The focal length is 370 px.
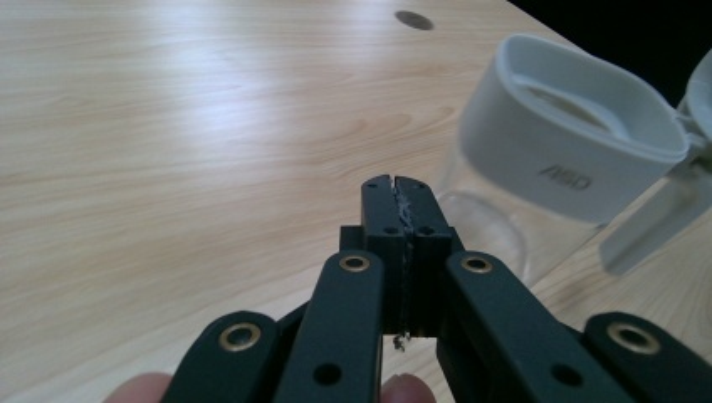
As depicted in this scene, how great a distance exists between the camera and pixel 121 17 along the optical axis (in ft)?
0.94

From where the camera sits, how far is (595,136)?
0.411 feet

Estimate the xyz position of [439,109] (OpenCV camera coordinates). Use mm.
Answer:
(70, -78, 309)

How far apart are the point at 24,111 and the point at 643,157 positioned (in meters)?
0.30

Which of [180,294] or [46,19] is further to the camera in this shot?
[46,19]

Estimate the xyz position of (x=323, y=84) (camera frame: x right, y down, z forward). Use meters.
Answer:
(-0.026, -0.094, 0.292)

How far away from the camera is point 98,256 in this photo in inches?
6.25

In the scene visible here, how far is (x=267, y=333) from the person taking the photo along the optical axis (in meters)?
0.06

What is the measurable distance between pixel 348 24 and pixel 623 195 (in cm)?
32.0

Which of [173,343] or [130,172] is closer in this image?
[173,343]

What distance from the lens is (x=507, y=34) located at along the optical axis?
48.4 centimetres

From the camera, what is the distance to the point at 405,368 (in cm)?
15.8

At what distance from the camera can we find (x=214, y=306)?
0.513 feet

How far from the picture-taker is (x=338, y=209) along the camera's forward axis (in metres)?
0.21

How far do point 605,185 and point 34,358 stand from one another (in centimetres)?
22.0

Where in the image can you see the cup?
(563, 151)

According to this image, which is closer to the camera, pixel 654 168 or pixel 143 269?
pixel 654 168

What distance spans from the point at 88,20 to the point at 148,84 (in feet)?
0.29
